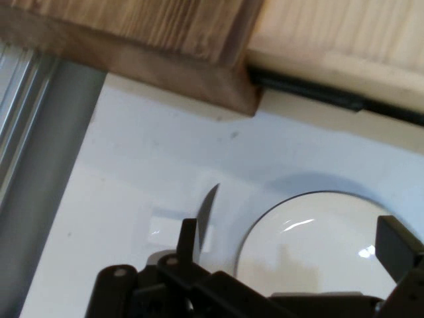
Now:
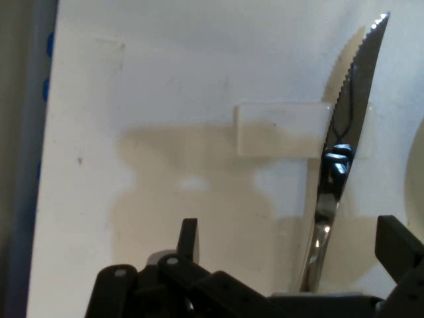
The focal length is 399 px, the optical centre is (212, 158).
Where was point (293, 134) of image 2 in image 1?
[175, 240]
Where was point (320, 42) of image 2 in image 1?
[196, 194]
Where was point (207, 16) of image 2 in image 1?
[144, 173]
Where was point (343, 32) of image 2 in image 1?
[207, 191]
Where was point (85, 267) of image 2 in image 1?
[50, 303]
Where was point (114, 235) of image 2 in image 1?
[70, 286]
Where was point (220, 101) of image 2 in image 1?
[142, 216]
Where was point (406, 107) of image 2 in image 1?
[232, 233]
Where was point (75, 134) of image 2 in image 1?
[65, 224]
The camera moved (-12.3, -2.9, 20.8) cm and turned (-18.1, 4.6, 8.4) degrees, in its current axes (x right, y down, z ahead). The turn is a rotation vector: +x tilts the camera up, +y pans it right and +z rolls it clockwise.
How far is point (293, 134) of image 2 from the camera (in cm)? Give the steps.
Match in image 1: (175, 240)
Lens distortion: small
Corrected for the turn = (175, 240) rotated by (18.1, -4.6, -8.4) degrees = (146, 120)
Parallax in x = 146 - 293 = -147 px
Pixels from centre = 146 - 212 = -66 px
Depth = (focal length * move right - pixels from centre * move ahead) / parallax = (399 * (-12.3) - (-66) * 20.8) / (-147) = (-4907.7 - (-1372.8)) / (-147) = -3534.9 / (-147) = 24.0 cm
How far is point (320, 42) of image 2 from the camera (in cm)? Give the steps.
Match in image 1: (196, 194)
Lens distortion: small
Corrected for the turn = (196, 194) rotated by (18.1, -4.6, -8.4) degrees = (159, 71)
Parallax in x = 159 - 320 = -161 px
Pixels from centre = 159 - 212 = -53 px
Depth = (focal length * move right - pixels from centre * move ahead) / parallax = (399 * (-12.3) - (-53) * 20.8) / (-161) = (-4907.7 - (-1102.4)) / (-161) = -3805.3 / (-161) = 23.6 cm
